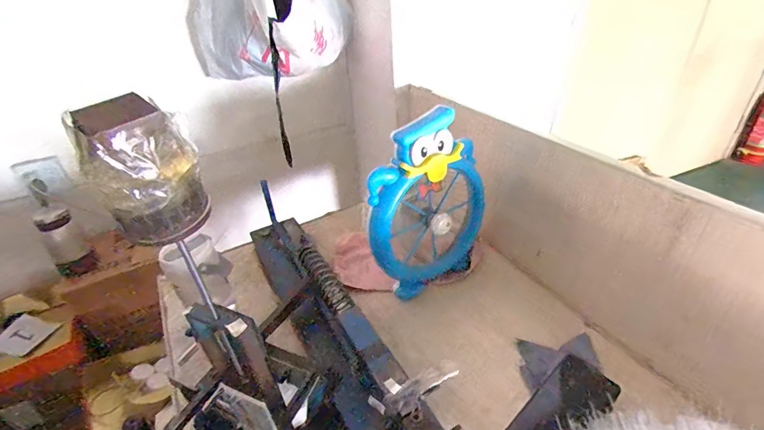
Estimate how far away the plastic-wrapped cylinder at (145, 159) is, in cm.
25.9
